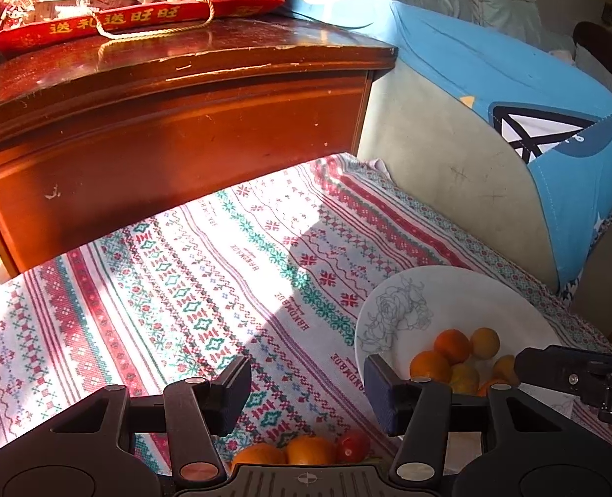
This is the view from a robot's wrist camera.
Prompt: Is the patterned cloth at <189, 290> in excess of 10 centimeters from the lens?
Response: yes

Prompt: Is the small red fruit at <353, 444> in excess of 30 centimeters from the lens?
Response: no

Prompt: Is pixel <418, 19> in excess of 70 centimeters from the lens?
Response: no

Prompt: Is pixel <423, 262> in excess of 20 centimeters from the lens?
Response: yes

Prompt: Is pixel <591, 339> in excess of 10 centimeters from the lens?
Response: yes

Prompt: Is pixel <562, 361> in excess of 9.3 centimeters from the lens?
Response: yes

